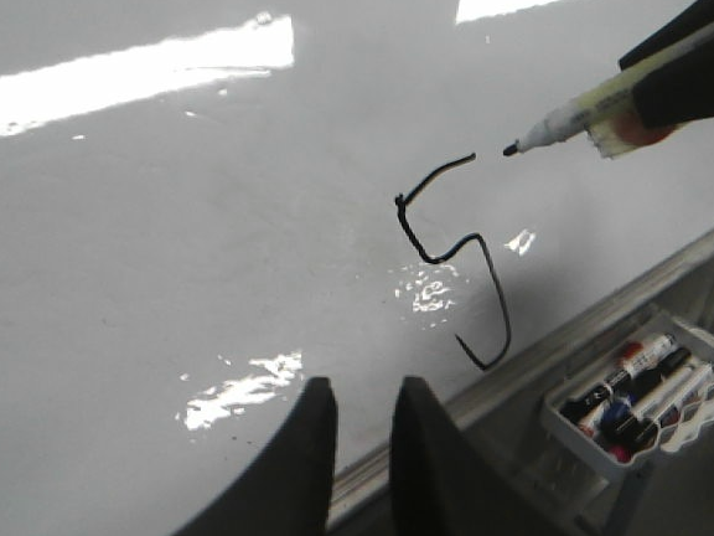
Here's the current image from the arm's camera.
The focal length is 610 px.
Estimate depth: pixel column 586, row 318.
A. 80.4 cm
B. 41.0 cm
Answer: B
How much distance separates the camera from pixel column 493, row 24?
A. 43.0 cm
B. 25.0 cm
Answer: A
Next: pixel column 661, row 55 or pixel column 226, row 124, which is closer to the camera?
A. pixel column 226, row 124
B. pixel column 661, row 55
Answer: B
